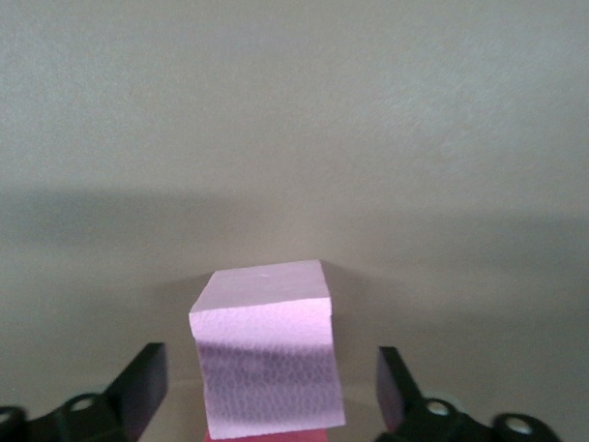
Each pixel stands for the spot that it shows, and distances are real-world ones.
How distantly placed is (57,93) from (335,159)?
0.15 metres

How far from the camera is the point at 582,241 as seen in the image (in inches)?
8.17

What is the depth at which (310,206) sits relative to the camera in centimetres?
20.4

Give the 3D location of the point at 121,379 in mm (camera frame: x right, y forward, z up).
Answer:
(-56, 120, -51)

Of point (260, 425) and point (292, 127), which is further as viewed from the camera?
point (292, 127)

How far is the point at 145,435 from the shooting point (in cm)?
22.5

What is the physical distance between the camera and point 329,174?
20.2 centimetres

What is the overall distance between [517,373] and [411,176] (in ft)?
0.45

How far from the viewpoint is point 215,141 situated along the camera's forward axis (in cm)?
19.8

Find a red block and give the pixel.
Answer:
(264, 441)

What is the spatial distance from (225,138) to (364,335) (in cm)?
13.4

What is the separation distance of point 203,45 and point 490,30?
0.481ft

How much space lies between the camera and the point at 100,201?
20.3cm

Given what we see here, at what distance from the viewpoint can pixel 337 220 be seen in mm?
205

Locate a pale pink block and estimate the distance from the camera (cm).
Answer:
(267,351), 13.9 cm

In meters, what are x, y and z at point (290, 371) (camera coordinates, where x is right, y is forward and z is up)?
(-0.001, 0.140, -0.057)

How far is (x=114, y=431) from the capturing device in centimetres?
8.6

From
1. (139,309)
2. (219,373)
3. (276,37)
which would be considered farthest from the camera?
(139,309)

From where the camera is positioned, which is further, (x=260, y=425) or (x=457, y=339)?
(x=457, y=339)
